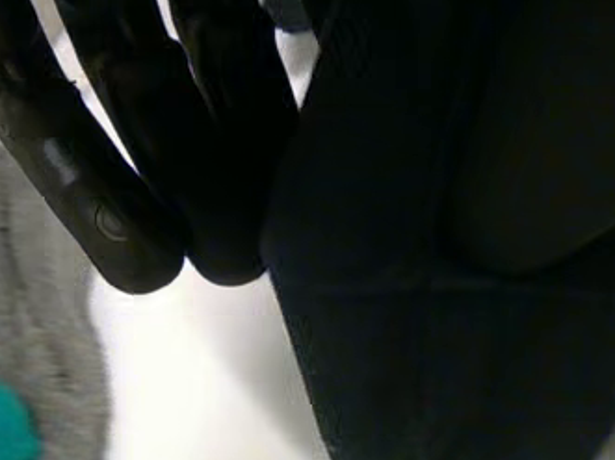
Let me know whether the surface at (41, 269) is farther from the camera than 0.14 m. Write 1 for yes and 0 for no.
Answer:
1
Let me know whether the surface at (8, 288) is farther from the camera than 0.1 m. Write 1 for yes and 0 for no.
Answer:
1
Let me know whether the surface at (142, 392) is farther from the camera than 0.2 m. Write 1 for yes and 0 for no.
Answer:
1
Let me know whether the surface at (8, 219) is farther from the camera than 0.7 m. Write 1 for yes and 0 for no.
Answer:
0
